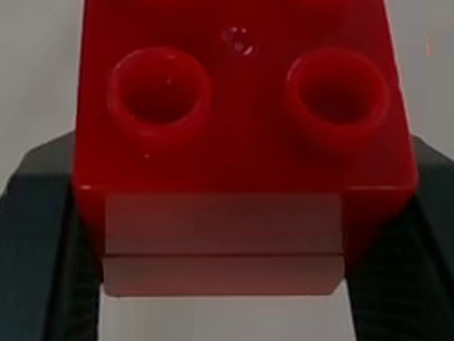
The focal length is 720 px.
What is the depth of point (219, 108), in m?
0.07
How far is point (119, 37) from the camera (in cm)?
7.7
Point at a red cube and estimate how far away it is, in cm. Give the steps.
Location: (243, 166)
Endpoints: (79, 106), (403, 106)
Span in pixels = 403 − 79 = 324 px
Actual span ≈ 3.3 cm
Depth = focal length × actual span / span in pixels = 720 × 3.3 / 324 = 7.3 cm
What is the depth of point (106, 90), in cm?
7.4
